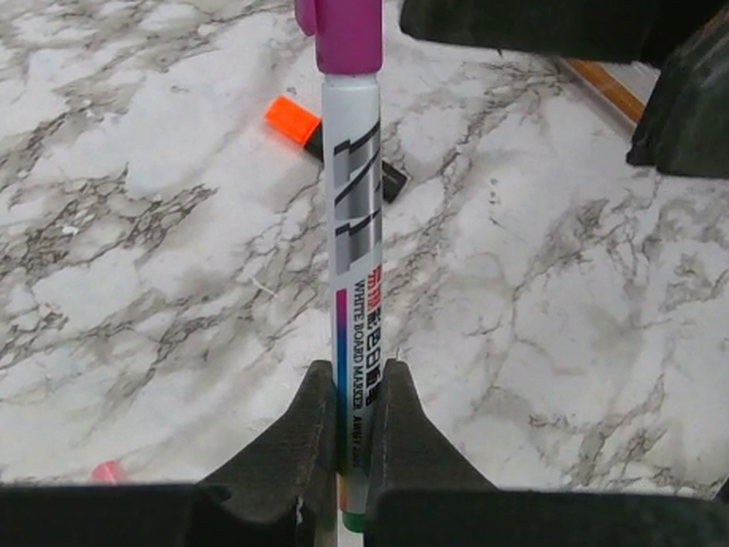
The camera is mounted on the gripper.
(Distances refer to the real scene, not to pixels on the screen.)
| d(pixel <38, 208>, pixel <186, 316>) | 0.11 metres. |
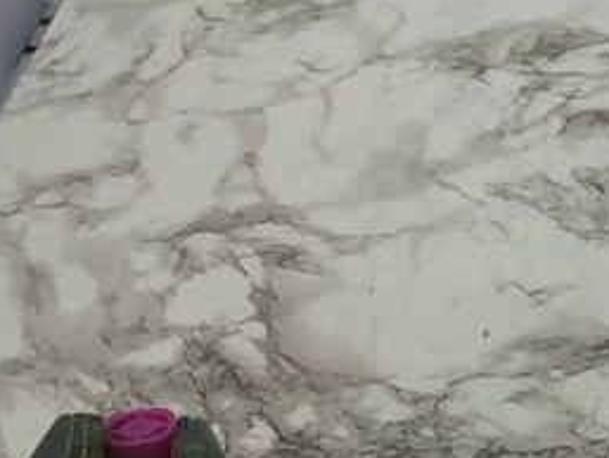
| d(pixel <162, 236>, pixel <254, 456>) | 0.17 metres. |
